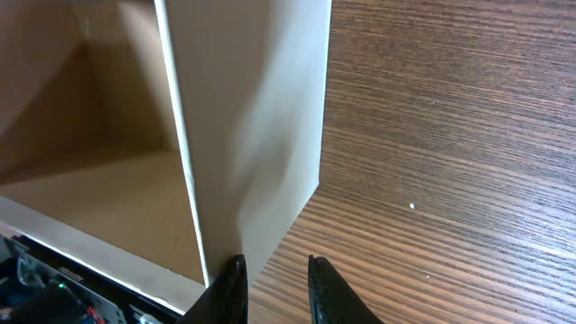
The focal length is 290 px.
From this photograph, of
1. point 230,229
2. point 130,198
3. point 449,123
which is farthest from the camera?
point 130,198

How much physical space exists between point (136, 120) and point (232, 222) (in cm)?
15.8

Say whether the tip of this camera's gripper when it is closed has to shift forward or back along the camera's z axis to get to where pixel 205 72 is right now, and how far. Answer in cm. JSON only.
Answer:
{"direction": "back", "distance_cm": 2.6}

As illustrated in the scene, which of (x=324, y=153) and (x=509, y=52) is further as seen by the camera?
(x=324, y=153)

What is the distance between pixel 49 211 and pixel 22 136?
6.6cm

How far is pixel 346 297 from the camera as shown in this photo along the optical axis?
2.55 inches

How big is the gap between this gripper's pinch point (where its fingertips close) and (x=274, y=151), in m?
0.042

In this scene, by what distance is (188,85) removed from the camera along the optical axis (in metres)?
0.065

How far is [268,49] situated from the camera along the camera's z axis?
9.3cm

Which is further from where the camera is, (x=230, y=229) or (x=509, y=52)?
(x=509, y=52)

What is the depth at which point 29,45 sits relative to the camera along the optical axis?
0.175m

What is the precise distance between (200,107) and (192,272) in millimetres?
79

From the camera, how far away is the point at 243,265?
0.083m

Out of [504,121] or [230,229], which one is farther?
[504,121]

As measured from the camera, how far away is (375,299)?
0.202 m

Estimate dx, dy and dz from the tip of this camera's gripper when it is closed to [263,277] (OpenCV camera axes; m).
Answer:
(-0.018, 0.063, 0.150)

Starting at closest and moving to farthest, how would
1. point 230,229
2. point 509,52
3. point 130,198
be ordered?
point 230,229
point 509,52
point 130,198

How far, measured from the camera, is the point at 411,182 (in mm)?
155

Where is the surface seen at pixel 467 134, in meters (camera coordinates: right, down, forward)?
(0.084, -0.012, 0.134)

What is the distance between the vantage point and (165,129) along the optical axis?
0.204m

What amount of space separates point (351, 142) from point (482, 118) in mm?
61

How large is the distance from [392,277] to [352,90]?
0.123m

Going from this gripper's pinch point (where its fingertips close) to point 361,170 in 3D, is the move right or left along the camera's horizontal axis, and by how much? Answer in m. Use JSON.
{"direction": "right", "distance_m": 0.043}

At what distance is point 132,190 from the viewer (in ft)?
0.557

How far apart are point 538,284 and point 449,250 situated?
4.3cm

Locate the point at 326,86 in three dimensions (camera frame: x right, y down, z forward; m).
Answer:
(0.021, -0.038, 0.151)

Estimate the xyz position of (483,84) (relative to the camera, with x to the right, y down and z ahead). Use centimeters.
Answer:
(8.4, -3.3, 12.3)
